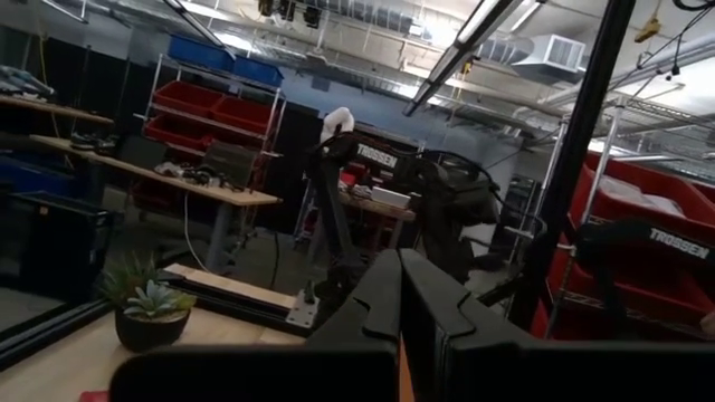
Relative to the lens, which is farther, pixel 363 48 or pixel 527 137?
pixel 527 137

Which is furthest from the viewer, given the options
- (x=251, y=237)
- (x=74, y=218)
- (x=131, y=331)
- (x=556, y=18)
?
(x=251, y=237)

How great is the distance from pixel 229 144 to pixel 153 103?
872 mm

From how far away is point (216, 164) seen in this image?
118.46 inches

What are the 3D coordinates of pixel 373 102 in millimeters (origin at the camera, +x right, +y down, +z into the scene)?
(184, -1345, 4776)

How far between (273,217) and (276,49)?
2061 mm

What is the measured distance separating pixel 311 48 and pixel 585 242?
3.75 m

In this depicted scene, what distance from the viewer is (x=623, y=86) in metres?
3.30

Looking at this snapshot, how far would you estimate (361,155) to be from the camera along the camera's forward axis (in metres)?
0.71

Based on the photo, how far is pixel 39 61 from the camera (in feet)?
11.88

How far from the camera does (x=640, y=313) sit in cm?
142.2

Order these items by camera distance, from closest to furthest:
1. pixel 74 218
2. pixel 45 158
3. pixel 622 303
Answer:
1. pixel 622 303
2. pixel 74 218
3. pixel 45 158

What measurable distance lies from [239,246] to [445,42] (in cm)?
279.5

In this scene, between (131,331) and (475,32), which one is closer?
(131,331)

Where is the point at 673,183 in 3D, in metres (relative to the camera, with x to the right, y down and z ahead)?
(1.439, -0.093, 1.642)

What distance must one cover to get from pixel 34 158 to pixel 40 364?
3113 mm

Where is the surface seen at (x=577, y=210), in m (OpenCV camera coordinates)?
(0.918, 0.027, 1.518)

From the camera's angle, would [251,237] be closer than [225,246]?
No

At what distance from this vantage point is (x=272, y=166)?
366.7 centimetres

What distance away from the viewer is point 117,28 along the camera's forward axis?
13.390ft

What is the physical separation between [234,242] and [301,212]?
0.71 meters

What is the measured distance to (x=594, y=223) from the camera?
140.3cm

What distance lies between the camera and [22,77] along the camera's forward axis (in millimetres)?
3022
